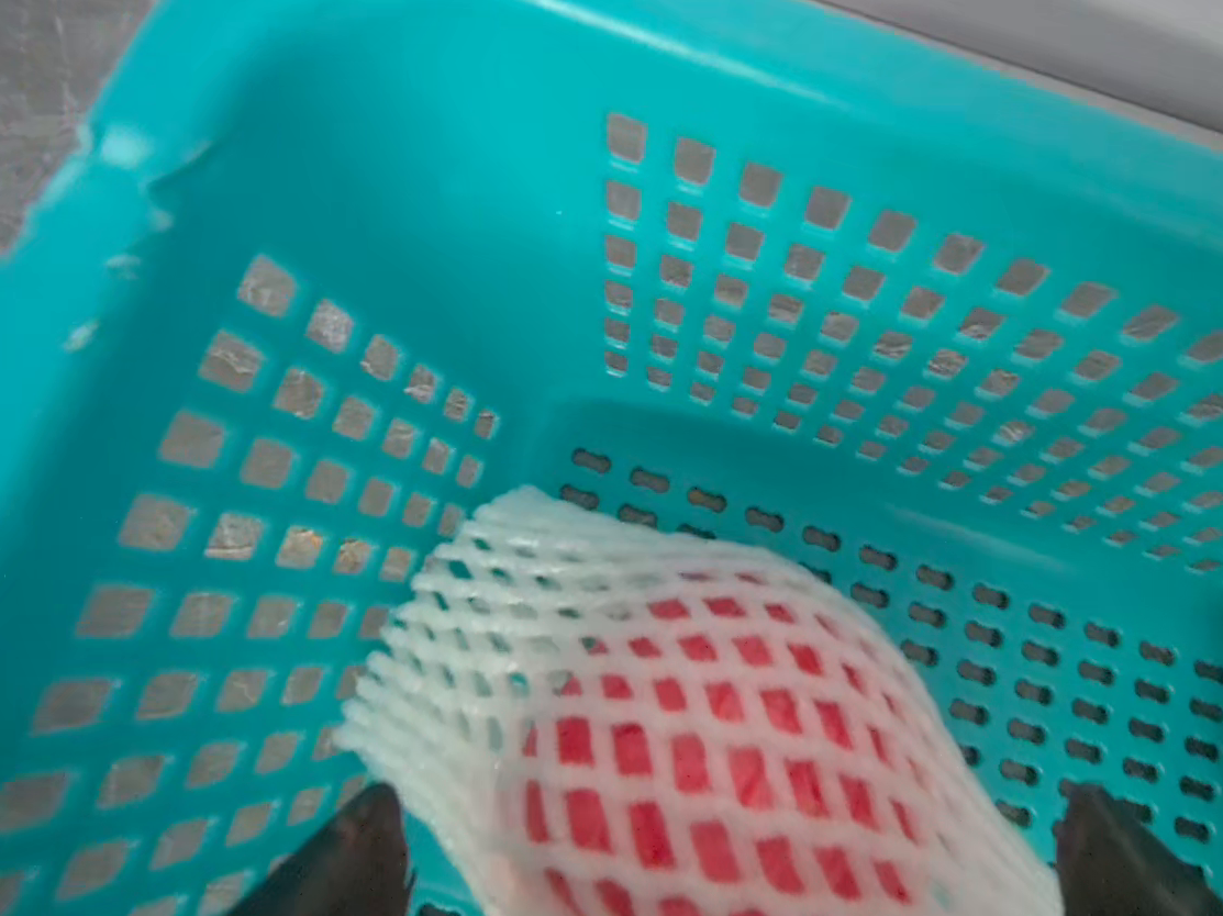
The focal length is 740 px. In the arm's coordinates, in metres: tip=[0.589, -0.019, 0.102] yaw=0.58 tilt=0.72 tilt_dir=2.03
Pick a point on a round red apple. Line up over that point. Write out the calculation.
Round red apple: at (715, 773)
Where the gripper would land: (721, 817)
Error right in the picture: about -0.001 m
Error up in the picture: about 0.006 m
Picture right, in the arm's axes = (cos(yaw), sin(yaw)) = (cos(0.58), sin(0.58)) = (0.836, 0.548)
Picture up, in the arm's axes = (-sin(yaw), cos(yaw)) = (-0.548, 0.836)
Move = error right * picture right + error up * picture up = -0.001 * (0.836, 0.548) + 0.006 * (-0.548, 0.836) = (-0.004, 0.004) m
Goal = tip + move = (0.589, -0.019) + (-0.004, 0.004) = (0.585, -0.015) m
Distance to move = sqrt((-0.004)^2 + 0.004^2) = 0.006 m
Lined up already (within 0.02 m)? 0.006 < 0.02, so yes
